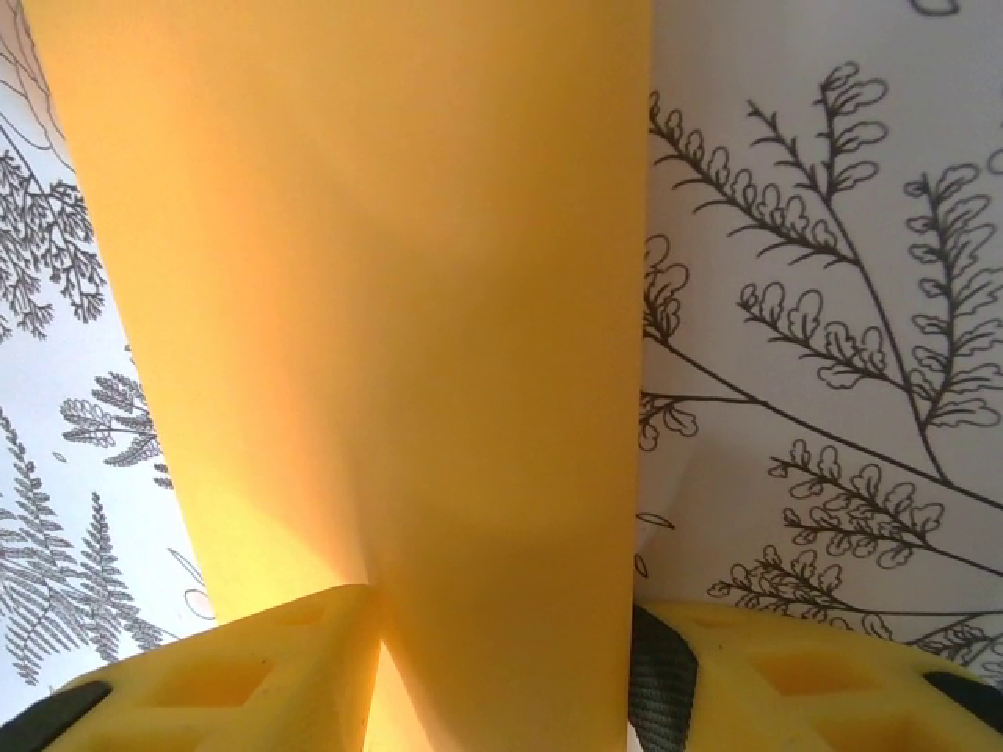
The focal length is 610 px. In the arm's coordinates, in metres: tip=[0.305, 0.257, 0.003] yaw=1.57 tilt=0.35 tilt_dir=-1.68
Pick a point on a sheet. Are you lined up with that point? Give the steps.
Sheet: at (378, 282)
Spot straight below the gripper: (513, 608)
Error right in the image ~ -0.016 m
Error up in the image ~ 0.051 m
Image right, in the arm's axes = (cos(yaw), sin(yaw)) = (cos(1.57), sin(1.57)) = (0.001, 1.000)
Image up, in the arm's axes = (-sin(yaw), cos(yaw)) = (-1.000, 0.001)
Move = error right * image right + error up * image up = -0.016 * (0.001, 1.000) + 0.051 * (-1.000, 0.001) = (-0.051, -0.016) m
Goal = tip + move = (0.305, 0.257) + (-0.051, -0.016) = (0.254, 0.241) m
Length of the move = sqrt((-0.051)**2 + (-0.016)**2) = 0.053 m
Lined up (within 0.02 m)? 0.053 >= 0.02, so no
